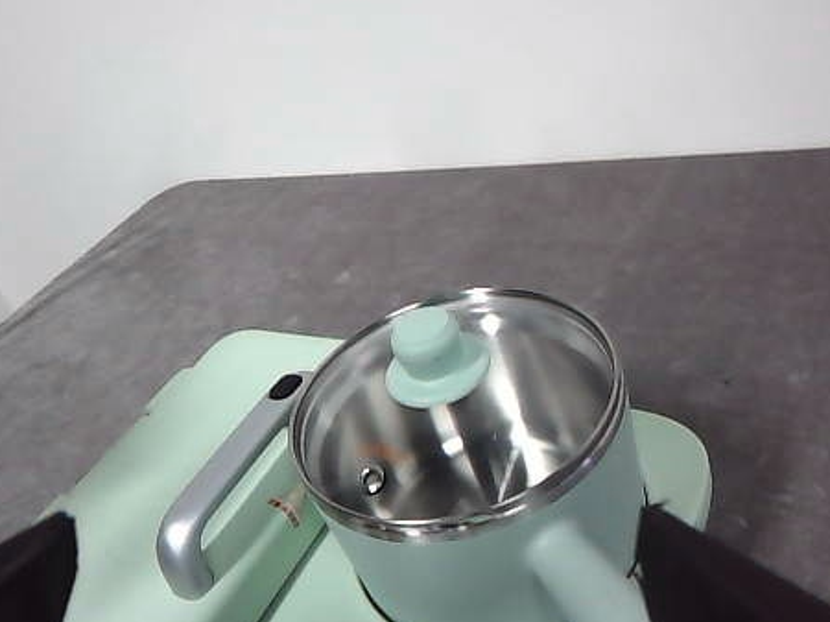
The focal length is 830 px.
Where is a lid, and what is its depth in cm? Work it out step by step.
Position in the image: (474, 403)
Opposite edges: (301, 468), (615, 356)
Size in the image = sqrt((615 - 301)^2 + (468 - 356)^2) = 333 px
Actual size ≈ 15.3 cm
Distance from the camera = focal length * actual size / size in the image = 830 * 15.3 / 333 = 38.1 cm
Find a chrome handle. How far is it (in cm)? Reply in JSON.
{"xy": [187, 571], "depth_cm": 41.2}
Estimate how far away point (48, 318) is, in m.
0.94
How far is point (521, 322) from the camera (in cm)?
41.0
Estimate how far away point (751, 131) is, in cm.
71.7
